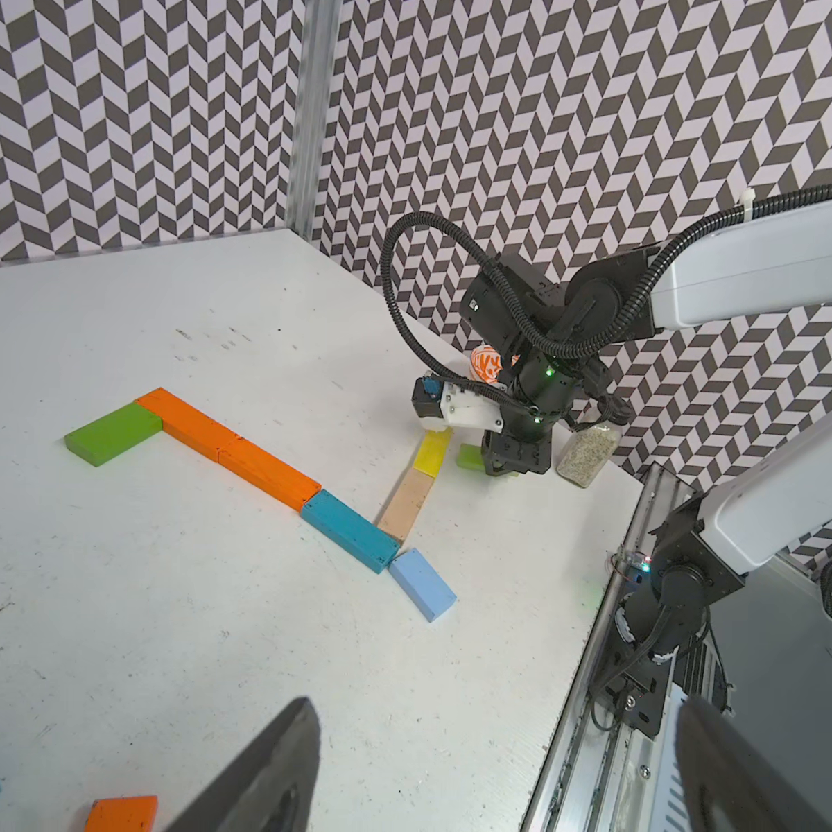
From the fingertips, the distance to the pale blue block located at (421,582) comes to 0.330 meters.
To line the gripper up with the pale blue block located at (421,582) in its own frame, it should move 0.049 meters to the left and 0.202 meters down.
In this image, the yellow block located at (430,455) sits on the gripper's left.
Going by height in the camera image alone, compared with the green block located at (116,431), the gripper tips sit lower.
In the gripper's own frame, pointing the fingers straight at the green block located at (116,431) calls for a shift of 0.308 meters to the left and 0.082 meters down.
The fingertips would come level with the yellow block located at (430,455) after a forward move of 0.408 meters.
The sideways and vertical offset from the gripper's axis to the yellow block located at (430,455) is 0.051 meters to the left and 0.163 meters down.
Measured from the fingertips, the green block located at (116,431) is 0.435 meters away.
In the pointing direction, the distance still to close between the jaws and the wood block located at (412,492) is 0.348 meters.
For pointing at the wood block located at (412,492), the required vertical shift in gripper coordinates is down.
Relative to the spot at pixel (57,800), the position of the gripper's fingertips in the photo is higher.
